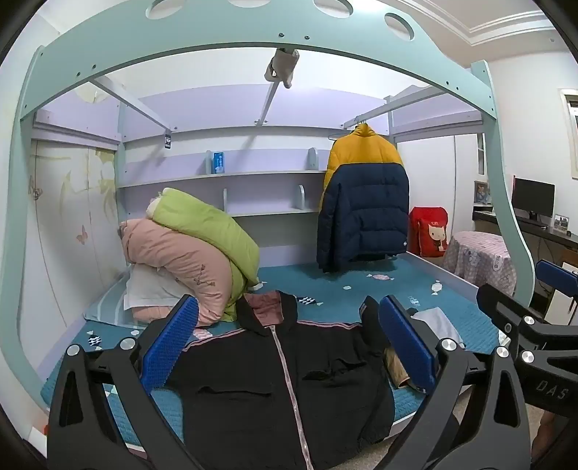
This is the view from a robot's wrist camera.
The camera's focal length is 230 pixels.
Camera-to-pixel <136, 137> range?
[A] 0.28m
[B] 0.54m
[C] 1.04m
[C]
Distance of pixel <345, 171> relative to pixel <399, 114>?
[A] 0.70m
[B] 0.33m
[A]
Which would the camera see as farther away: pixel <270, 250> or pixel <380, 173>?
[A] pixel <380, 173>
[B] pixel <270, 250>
[B]
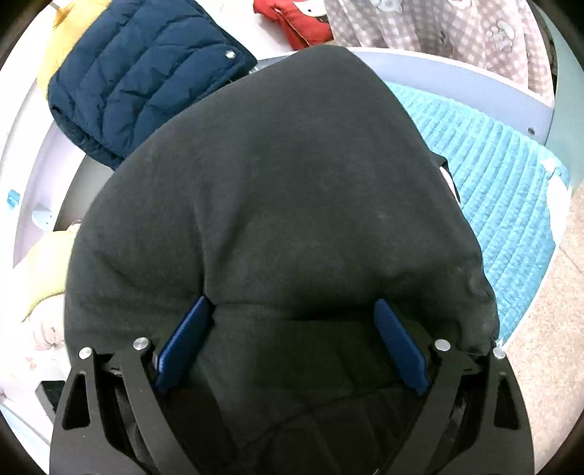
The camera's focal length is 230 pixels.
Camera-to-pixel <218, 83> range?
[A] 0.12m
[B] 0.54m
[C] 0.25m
[B]
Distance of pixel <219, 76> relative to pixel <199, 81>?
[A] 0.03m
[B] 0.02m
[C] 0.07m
[C]
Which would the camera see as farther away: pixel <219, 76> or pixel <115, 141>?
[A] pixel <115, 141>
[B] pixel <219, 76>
[B]
